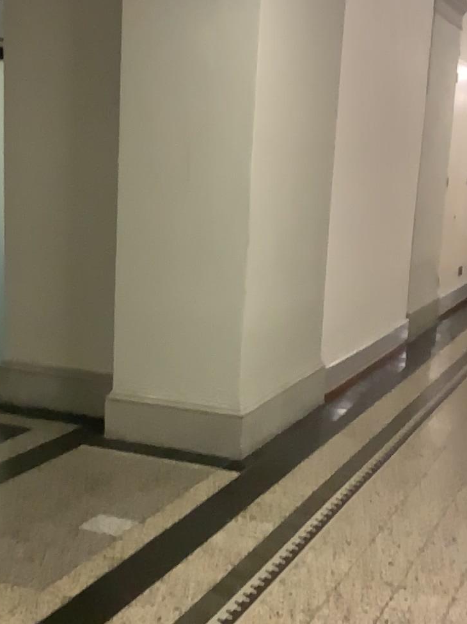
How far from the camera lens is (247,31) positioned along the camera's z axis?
5.04m

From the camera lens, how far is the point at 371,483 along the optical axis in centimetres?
486

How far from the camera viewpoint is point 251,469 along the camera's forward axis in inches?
194

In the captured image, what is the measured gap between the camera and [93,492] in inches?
180
